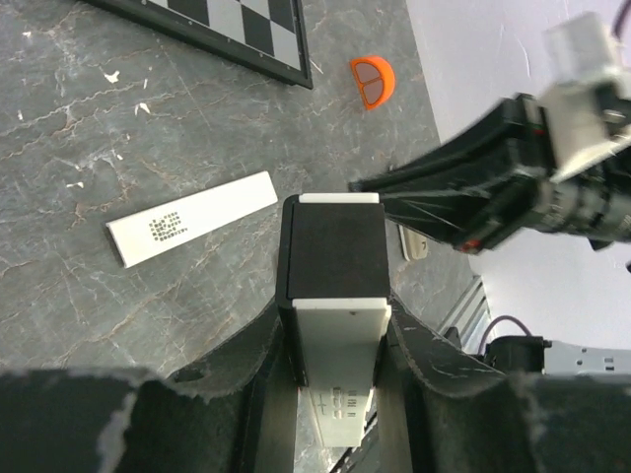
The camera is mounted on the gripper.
What is the direct line distance between the remote control at x=340, y=404 and the spot at pixel x=576, y=141 (mm)? Don't use digits. Answer: One hundred eighty-six millimetres.
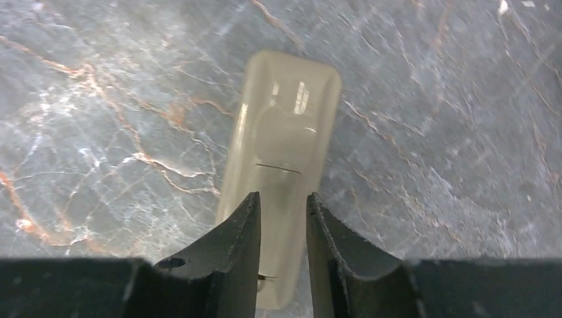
What is the direct line distance between the spot at pixel x=134, y=212 and the remote control at x=284, y=129 (mm)? Don't use digits. Answer: Ninety millimetres.
